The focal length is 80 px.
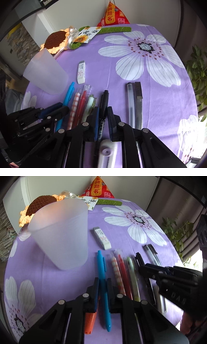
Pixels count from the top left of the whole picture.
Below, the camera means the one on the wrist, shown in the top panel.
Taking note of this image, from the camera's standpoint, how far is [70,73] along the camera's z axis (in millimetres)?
195

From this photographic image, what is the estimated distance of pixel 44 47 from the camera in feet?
0.813

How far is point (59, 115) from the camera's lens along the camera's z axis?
0.383 feet

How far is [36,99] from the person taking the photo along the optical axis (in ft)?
0.622

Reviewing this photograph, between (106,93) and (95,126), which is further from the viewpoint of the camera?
(106,93)

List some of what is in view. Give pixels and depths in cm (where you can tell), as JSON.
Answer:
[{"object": "grey utility knife", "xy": [138, 98], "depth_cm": 11.8}, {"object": "purple flowered tablecloth", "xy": [161, 103], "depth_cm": 10.9}, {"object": "clear pen", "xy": [130, 100]}, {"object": "pale green pen", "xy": [90, 104], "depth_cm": 13.4}, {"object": "white correction tape", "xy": [107, 153], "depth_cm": 8.2}, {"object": "red pen", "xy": [81, 103], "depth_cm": 13.9}]

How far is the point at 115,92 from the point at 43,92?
0.686 feet

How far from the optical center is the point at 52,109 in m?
0.124

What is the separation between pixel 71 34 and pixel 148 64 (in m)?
0.255

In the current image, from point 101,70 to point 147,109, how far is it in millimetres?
123

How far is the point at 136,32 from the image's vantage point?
0.228 meters

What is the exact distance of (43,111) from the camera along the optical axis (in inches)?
4.27

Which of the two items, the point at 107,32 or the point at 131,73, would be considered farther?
the point at 107,32

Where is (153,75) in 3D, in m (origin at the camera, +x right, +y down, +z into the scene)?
(0.104, -0.027, 0.137)

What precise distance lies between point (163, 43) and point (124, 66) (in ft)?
0.601

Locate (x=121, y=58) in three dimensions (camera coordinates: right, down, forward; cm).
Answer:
(4.5, -7.3, 17.8)

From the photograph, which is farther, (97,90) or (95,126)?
(97,90)

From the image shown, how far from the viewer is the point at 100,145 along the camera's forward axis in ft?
0.308
